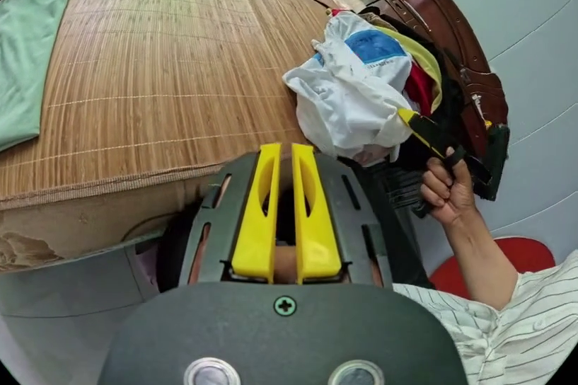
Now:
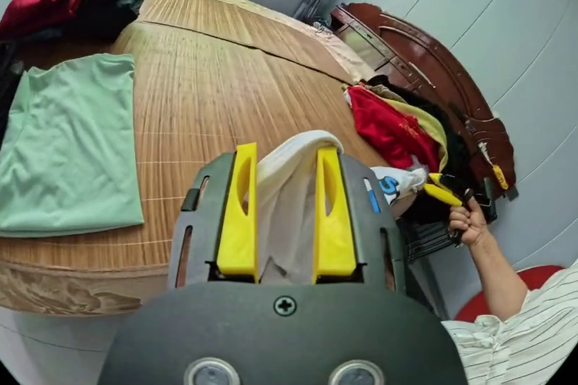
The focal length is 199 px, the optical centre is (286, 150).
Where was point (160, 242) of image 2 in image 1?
[53, 158]
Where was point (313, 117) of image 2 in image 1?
[285, 28]
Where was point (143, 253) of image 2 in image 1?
[34, 173]
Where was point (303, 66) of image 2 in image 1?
out of view
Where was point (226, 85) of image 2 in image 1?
out of view
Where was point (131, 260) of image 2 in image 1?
[22, 184]
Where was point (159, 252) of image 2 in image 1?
[50, 171]
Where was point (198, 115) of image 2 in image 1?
[133, 13]
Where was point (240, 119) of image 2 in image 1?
[187, 18]
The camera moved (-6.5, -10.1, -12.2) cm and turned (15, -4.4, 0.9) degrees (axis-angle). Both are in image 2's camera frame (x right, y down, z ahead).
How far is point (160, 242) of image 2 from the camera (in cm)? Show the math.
Same point in image 1: (53, 158)
Lens distortion: too large to triangulate
Estimated depth ≈ 27.6 cm
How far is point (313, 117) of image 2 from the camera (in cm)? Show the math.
Same point in image 1: (285, 28)
Lens distortion: too large to triangulate
Estimated depth ≈ 78.3 cm
